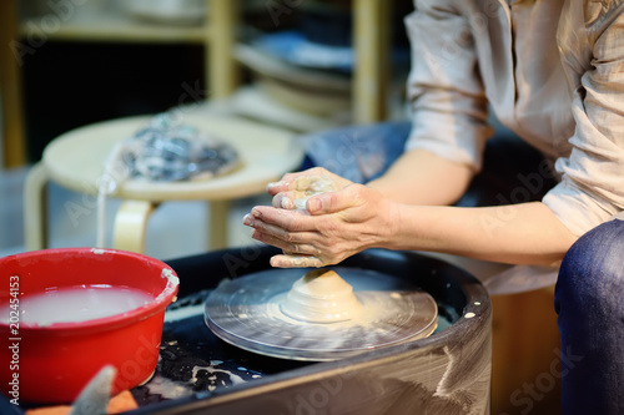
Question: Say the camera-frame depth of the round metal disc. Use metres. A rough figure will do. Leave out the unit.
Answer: 1.3

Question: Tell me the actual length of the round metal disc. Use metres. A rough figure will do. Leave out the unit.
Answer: 0.3

